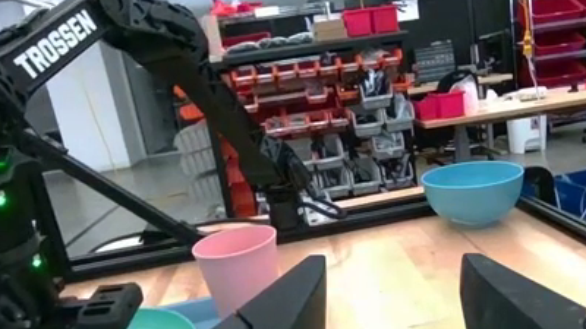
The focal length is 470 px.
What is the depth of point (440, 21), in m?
4.516
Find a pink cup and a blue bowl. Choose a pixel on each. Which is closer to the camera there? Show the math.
Pink cup: at (238, 261), depth ≈ 45.1 cm
Blue bowl: at (472, 192), depth ≈ 65.8 cm
Compare the depths: 45.1 < 65.8
Closer: pink cup
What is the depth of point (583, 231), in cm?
60.8
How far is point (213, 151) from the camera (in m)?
2.704
